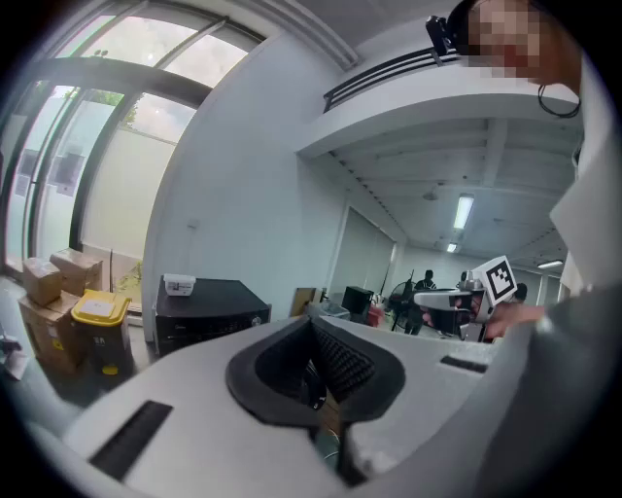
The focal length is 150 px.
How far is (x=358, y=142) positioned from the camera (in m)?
1.561

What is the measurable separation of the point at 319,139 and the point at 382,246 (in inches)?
152.18

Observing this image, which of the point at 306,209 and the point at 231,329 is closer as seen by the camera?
the point at 231,329

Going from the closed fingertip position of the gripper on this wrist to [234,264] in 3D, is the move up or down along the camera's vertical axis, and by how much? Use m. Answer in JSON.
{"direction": "down", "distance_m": 0.130}

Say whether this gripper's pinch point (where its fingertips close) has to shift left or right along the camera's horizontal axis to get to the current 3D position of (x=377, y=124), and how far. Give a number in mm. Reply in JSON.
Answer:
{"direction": "right", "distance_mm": 540}

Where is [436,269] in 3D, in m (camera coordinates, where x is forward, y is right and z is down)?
(4.418, 4.589, 0.878)

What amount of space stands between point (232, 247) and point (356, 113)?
67.40 inches

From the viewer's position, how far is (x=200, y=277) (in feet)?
3.838

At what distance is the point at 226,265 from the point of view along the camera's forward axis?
1.336 meters

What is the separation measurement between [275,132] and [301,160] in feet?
1.540

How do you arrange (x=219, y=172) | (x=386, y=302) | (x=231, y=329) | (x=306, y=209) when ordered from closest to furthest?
(x=231, y=329)
(x=219, y=172)
(x=306, y=209)
(x=386, y=302)

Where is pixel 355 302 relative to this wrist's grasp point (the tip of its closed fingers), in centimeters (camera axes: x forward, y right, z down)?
(245.8, 79.7, 100.3)

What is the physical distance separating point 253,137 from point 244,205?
746 millimetres

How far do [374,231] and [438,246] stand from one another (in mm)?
2832

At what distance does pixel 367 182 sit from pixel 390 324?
3713mm

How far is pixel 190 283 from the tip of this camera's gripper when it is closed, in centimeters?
84.8

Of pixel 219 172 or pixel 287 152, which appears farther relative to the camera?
pixel 287 152

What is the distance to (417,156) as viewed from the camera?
140.6 centimetres

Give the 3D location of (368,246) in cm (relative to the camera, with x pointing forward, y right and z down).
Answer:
(366.3, 147.6, 1.3)

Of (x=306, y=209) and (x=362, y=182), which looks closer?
(x=306, y=209)

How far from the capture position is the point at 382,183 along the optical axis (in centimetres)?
232.7

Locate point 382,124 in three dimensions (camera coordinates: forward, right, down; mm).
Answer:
(942, 583, -1000)

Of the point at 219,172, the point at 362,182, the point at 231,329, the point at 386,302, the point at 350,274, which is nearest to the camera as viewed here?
the point at 231,329

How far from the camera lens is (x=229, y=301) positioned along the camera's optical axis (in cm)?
77.0

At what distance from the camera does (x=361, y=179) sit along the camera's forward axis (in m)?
2.422

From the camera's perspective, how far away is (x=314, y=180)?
6.371 ft

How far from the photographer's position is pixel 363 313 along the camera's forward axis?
252.3 centimetres
